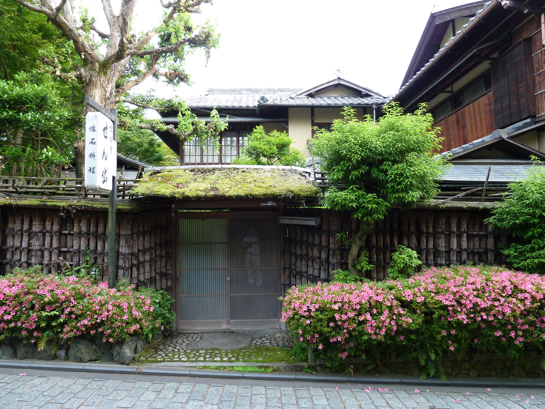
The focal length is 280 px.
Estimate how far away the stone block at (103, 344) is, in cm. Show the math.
Edges: (92, 339), (111, 349)
Actual span ≈ 40.9 cm
Apparent span = √((111 − 92)² + (349 − 339)²) = 21 px
Depth = focal length × actual span / apparent span = 280 × 40.9 / 21 = 545.3 cm
